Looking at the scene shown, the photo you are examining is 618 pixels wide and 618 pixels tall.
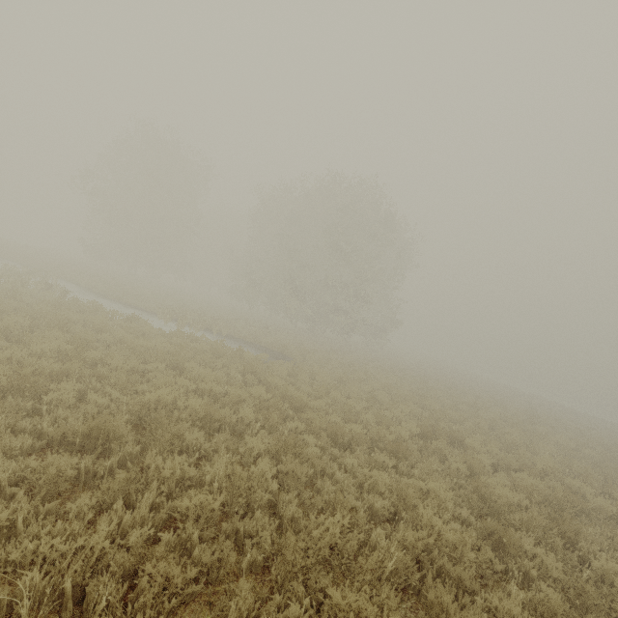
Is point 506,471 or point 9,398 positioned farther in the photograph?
point 506,471

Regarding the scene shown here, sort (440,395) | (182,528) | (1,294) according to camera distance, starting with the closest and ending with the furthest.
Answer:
1. (182,528)
2. (1,294)
3. (440,395)

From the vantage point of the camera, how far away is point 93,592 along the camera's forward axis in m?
2.79

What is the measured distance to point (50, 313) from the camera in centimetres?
1077

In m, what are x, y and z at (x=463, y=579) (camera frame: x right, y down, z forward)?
(2.16, 3.78, 4.31)

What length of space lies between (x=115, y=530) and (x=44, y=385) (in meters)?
4.29

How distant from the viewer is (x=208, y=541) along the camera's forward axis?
382cm

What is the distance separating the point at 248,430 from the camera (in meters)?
7.15

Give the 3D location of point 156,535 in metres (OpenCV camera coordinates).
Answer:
(-1.89, 2.81, 3.84)

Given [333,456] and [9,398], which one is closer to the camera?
[9,398]

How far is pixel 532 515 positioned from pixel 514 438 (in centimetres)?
705

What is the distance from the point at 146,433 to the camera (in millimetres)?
5449

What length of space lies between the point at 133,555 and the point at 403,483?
189 inches

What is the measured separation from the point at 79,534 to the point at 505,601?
5082 mm

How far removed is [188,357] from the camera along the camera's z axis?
11031 millimetres

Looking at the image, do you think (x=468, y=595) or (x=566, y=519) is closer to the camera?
(x=468, y=595)

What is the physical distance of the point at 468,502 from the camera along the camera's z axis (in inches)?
258

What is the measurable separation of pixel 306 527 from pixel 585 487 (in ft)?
30.7

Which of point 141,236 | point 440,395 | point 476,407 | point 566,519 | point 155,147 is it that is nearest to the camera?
point 566,519

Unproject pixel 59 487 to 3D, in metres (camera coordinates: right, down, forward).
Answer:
(-3.38, 2.41, 4.19)

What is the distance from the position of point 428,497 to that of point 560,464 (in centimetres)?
870

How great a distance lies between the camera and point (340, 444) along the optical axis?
7809mm
